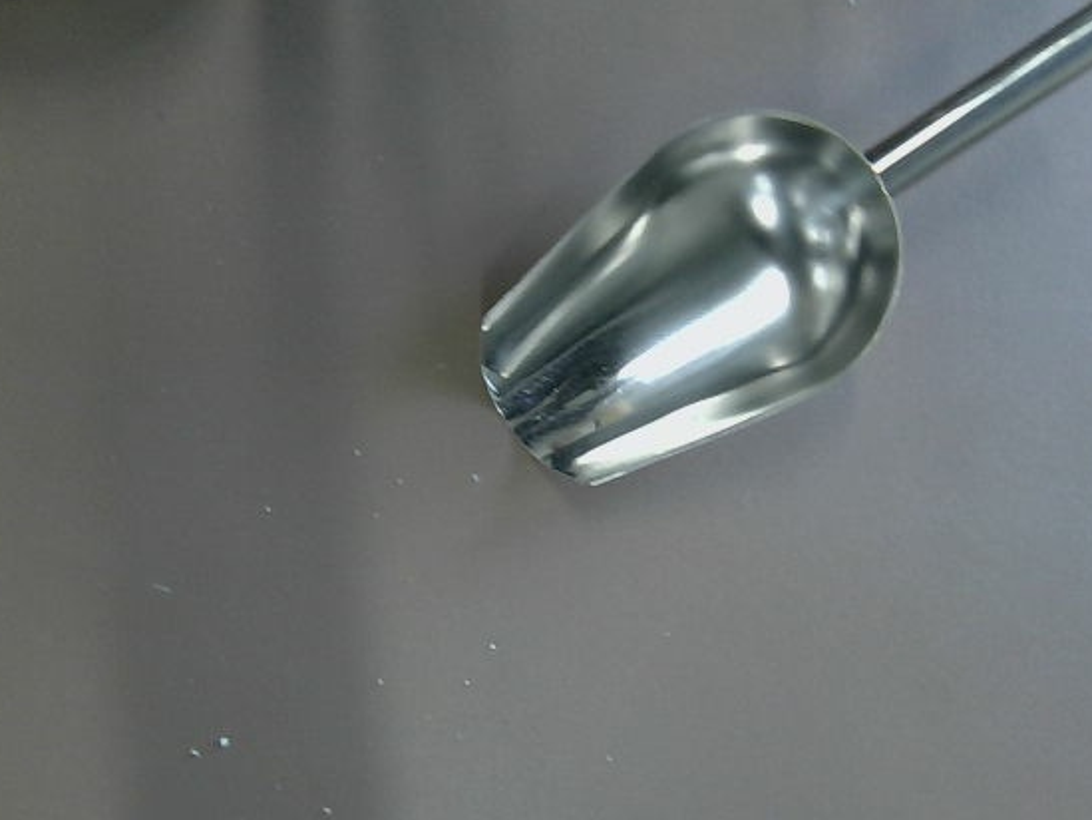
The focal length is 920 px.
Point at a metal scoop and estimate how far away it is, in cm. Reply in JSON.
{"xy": [727, 279], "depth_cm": 31.7}
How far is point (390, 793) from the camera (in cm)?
33.7
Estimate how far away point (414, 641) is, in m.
0.336
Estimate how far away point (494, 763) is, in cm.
34.0
